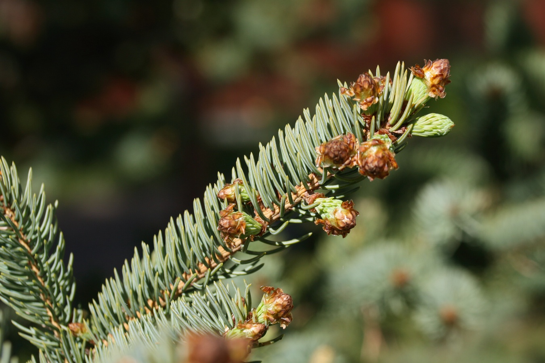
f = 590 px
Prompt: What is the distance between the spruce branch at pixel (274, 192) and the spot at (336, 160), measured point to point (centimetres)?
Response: approx 2.6 centimetres

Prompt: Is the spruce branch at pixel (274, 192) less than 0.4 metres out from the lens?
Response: Yep

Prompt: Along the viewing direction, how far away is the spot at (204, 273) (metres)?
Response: That's 0.190 metres.

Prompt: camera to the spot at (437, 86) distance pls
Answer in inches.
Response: Approximately 6.6 inches.

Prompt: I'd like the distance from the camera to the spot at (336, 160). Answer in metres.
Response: 0.163 metres, roughly.

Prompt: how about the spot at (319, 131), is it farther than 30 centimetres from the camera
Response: Nope

